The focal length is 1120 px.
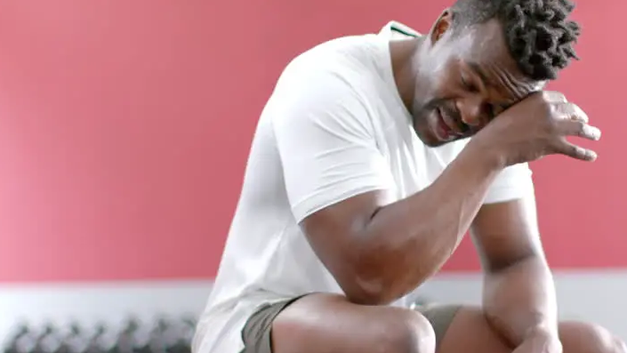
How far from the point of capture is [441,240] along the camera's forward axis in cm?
128

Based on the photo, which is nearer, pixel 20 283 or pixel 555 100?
pixel 555 100

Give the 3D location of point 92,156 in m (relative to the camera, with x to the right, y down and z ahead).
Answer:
(-0.75, -0.07, 3.89)

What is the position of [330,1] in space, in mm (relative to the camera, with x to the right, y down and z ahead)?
(60, -610, 3916)

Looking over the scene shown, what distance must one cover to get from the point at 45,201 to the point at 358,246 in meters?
2.77

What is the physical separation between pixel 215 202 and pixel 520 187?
7.73ft

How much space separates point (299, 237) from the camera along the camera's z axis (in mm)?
1477

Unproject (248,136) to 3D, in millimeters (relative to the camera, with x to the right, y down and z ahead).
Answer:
(-221, -137, 3876)

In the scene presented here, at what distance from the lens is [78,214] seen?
12.7ft

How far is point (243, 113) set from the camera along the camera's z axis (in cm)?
387

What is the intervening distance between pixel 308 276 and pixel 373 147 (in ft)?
0.69

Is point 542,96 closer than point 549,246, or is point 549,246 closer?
point 542,96

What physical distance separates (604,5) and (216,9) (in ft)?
4.42

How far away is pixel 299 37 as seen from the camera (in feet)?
12.8

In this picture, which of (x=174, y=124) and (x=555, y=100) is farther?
(x=174, y=124)

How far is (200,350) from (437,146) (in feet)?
1.40

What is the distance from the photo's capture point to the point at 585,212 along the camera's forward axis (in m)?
3.71

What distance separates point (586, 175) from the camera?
372cm

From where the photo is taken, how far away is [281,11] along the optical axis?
392 cm

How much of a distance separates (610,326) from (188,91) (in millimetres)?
1642

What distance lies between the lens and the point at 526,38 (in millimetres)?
1360
